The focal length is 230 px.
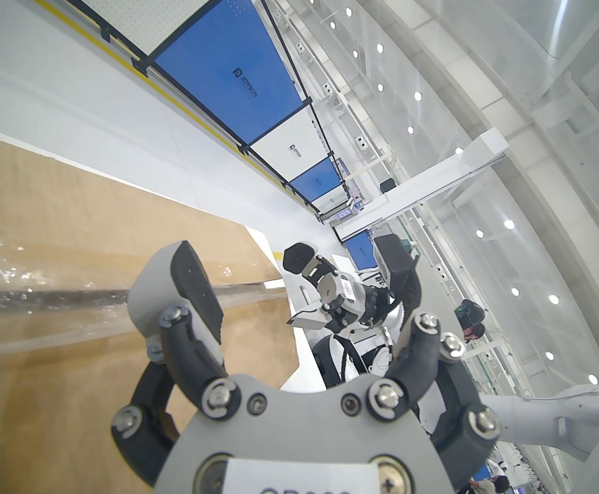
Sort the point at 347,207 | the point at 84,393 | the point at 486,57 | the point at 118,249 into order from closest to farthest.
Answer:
the point at 84,393 → the point at 118,249 → the point at 486,57 → the point at 347,207

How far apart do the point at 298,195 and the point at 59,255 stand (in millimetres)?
4952

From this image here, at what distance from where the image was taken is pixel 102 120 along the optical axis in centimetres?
122.2

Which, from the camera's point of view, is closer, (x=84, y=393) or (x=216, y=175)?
(x=84, y=393)

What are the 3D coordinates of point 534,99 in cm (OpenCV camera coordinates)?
(399.4, -257.1, 340.8)

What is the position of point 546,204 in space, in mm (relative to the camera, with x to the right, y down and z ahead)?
(4372, -785, 3682)

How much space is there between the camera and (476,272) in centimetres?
603.9

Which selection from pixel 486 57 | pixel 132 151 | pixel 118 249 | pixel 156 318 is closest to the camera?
pixel 156 318

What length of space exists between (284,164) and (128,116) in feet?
8.619

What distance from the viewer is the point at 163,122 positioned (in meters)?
1.760

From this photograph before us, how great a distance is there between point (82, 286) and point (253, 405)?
0.461 feet

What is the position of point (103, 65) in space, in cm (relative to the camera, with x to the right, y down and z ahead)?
(-137.8, -125.0, 139.0)

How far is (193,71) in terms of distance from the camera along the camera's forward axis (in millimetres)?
1963

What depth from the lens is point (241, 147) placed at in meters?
3.112

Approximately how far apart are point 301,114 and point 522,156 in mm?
4158

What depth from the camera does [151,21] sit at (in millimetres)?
1502

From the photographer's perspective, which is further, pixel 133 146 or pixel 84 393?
pixel 133 146

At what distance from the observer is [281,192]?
157.35 inches

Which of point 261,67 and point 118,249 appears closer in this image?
point 118,249

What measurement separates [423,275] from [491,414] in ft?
0.187

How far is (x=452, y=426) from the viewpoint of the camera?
6.2 cm

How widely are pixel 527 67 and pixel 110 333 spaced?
5814mm

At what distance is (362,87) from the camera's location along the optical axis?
250.85 inches
